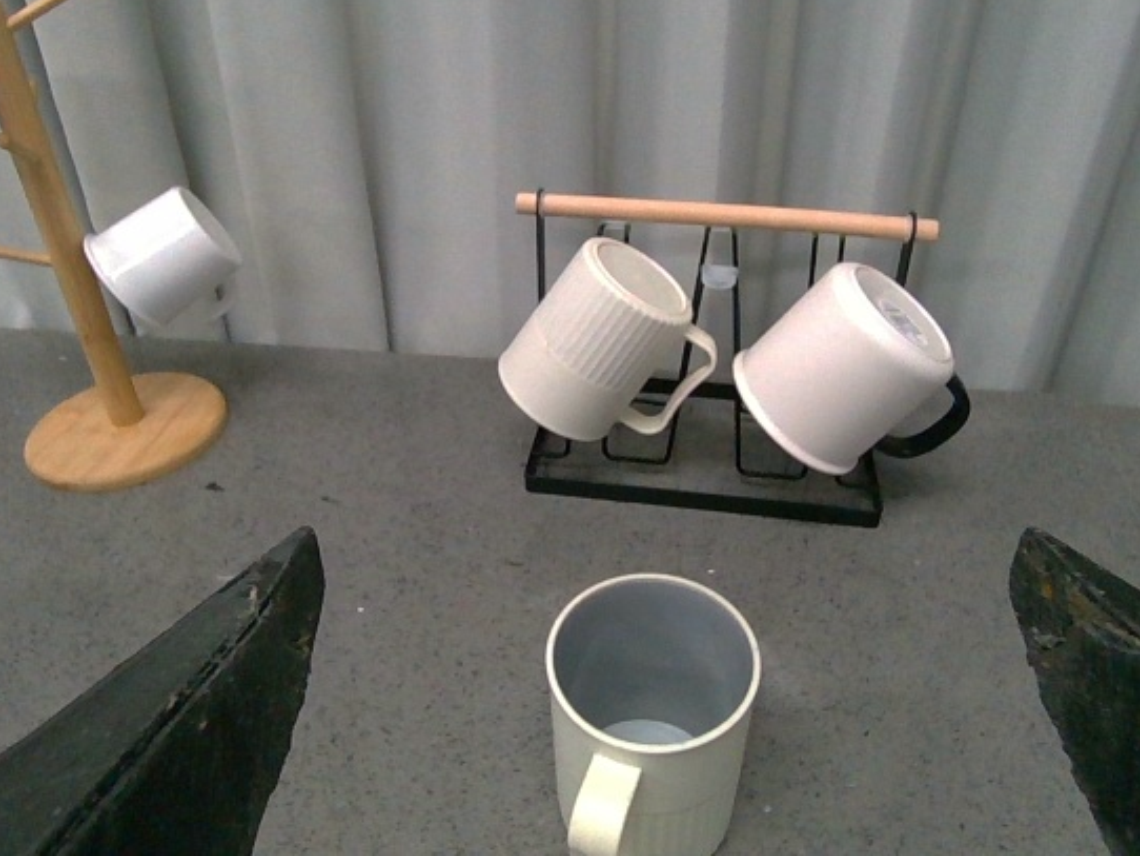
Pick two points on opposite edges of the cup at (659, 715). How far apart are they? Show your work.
Actual size ≈ 7.3 cm
Edges: (552, 715), (751, 715)
Size in pixels = 751 - 552 = 199 px
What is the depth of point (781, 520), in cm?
52.2
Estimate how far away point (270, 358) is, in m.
0.689
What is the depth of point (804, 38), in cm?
58.1
